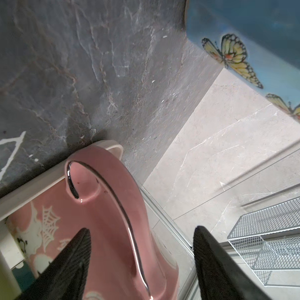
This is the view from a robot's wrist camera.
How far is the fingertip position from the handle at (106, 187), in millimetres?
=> About 35 millimetres from the handle at (106, 187).
